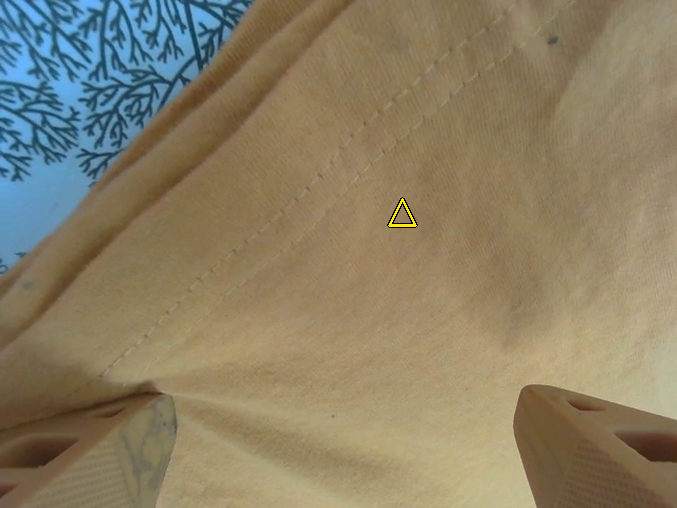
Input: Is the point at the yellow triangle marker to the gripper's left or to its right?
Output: Right.
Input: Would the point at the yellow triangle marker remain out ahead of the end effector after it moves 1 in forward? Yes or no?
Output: No.
